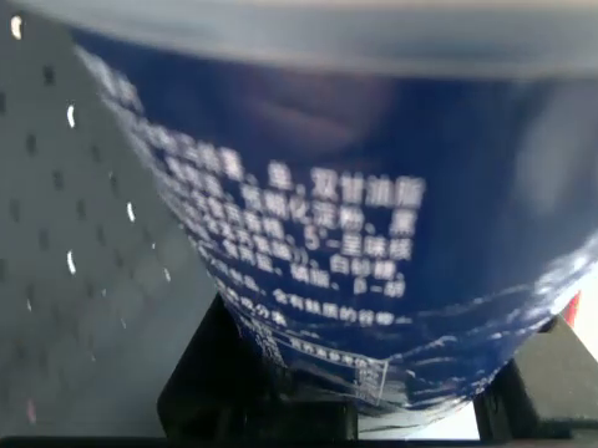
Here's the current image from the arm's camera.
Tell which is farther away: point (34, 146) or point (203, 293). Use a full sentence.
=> As for point (34, 146) and point (203, 293), the farther away is point (203, 293).
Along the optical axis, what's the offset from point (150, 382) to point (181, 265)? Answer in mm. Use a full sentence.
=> The camera's distance to point (181, 265) is greater than its distance to point (150, 382) by 57 mm.
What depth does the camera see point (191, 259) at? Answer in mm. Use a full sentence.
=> Seen from the camera, point (191, 259) lies at a depth of 344 mm.
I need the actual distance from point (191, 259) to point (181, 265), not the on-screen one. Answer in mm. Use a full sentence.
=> The distance separating point (191, 259) and point (181, 265) is roughly 11 mm.
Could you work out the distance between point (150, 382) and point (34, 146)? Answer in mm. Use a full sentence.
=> The vector from point (150, 382) to point (34, 146) has a length of 162 mm.
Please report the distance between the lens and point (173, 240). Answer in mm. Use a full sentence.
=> The range from the camera to point (173, 240) is 322 mm.
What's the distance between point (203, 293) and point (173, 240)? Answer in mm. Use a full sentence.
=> Between point (203, 293) and point (173, 240), the distance is 47 mm.
